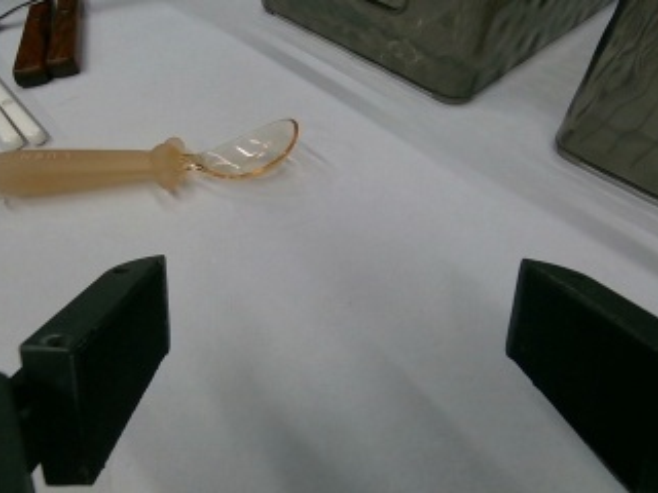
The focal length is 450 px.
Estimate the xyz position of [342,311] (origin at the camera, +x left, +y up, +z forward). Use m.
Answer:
(-0.004, -0.021, 0.146)

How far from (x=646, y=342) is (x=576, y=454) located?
0.219 ft

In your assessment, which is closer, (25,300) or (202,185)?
(25,300)

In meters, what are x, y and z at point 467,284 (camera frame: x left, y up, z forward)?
(-0.045, -0.013, 0.151)

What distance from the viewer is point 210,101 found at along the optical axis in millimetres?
216

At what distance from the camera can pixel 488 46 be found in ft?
0.635

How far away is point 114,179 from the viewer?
17.6 cm

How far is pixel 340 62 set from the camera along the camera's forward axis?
233 millimetres

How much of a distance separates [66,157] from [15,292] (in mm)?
58

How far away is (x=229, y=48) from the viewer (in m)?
0.245

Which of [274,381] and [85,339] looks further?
[274,381]

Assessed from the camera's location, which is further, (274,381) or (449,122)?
(449,122)

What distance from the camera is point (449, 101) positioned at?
0.208 m

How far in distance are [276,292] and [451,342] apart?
0.058 metres

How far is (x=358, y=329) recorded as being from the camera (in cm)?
14.2

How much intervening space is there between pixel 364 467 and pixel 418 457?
0.047ft

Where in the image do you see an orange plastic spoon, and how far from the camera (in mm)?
(136, 163), 176 mm

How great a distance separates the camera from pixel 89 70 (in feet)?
0.777
